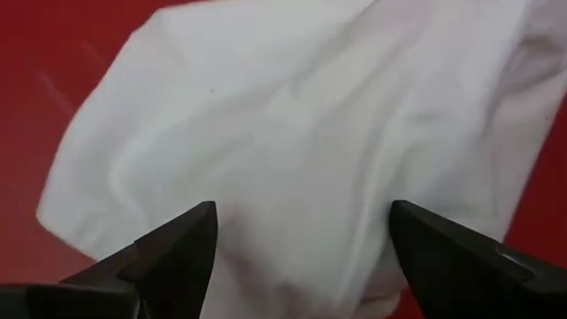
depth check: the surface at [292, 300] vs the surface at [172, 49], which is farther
the surface at [172, 49]

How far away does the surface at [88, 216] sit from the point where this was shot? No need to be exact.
13 cm

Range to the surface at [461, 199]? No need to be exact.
12 cm

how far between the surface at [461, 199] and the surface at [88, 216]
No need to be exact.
14 cm

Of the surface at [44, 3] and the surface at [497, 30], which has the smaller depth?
the surface at [497, 30]

